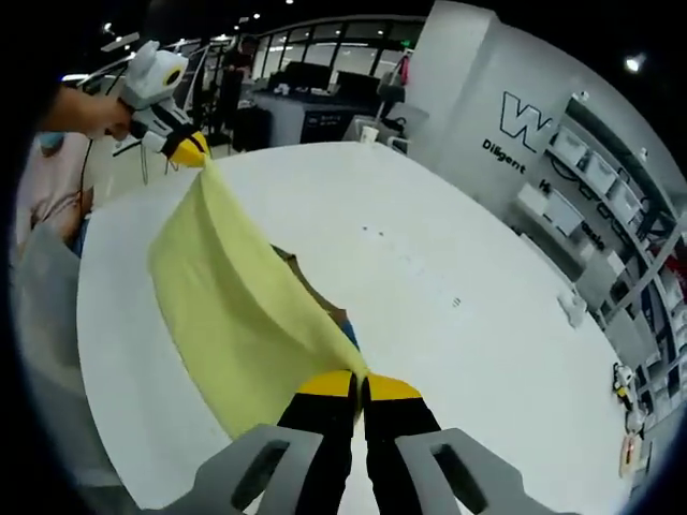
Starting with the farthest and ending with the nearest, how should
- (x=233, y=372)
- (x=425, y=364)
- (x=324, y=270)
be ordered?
(x=324, y=270) → (x=425, y=364) → (x=233, y=372)

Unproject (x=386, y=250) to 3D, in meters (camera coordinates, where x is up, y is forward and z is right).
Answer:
(0.033, 0.422, 0.058)

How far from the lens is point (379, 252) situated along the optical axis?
41.3 centimetres

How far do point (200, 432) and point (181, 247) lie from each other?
0.215 meters

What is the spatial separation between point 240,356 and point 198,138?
26.6 centimetres

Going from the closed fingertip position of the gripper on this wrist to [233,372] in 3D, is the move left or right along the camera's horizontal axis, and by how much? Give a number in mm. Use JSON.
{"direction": "left", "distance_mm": 138}

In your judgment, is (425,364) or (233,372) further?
(425,364)

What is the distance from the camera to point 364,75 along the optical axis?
2438mm

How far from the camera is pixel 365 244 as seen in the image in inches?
16.48

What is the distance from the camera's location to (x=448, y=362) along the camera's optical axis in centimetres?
29.1

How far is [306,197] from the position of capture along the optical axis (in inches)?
18.71

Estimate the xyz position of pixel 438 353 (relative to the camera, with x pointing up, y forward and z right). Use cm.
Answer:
(-12.4, 29.8, 11.9)

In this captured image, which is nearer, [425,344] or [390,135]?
[425,344]

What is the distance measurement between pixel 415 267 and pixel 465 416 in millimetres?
272

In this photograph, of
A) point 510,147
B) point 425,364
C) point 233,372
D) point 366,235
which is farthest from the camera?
point 510,147

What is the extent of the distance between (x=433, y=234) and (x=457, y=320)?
23.1cm

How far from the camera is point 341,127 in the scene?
80.75 inches

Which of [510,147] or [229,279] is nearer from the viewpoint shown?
[229,279]

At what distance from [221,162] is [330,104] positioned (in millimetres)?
1808

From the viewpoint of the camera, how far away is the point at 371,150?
2.768 ft

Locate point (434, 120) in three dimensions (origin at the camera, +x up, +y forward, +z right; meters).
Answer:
(1.506, 1.861, 0.796)

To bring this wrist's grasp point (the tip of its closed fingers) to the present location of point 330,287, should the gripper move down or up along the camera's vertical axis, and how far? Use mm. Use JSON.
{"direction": "up", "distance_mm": 28}

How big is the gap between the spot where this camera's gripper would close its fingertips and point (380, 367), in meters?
0.155

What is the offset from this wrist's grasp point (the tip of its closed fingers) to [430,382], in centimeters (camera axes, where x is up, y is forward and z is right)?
(-9.7, 13.6, 8.8)

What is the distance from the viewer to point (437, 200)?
2.186 ft

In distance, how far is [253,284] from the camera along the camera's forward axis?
17.7 cm

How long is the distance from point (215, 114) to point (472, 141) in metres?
3.676
